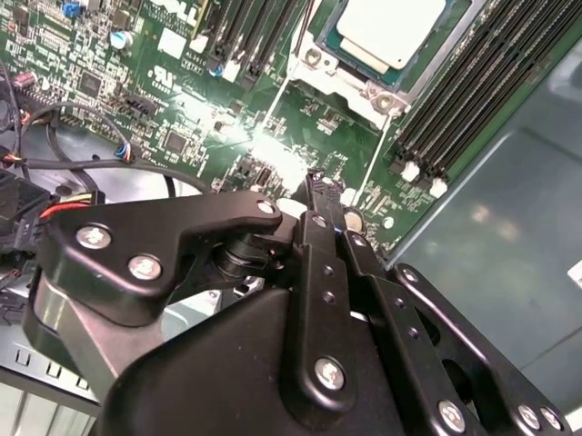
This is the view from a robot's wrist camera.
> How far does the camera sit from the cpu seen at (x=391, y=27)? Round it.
Around 18 centimeters.
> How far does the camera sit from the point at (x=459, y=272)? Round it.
Around 19 centimeters.
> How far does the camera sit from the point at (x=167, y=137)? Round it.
Around 22 centimeters.
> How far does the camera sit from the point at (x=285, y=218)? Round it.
Around 13 centimeters.
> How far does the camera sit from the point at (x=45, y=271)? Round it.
Around 7 centimeters.
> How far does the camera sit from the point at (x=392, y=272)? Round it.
Around 13 centimeters.
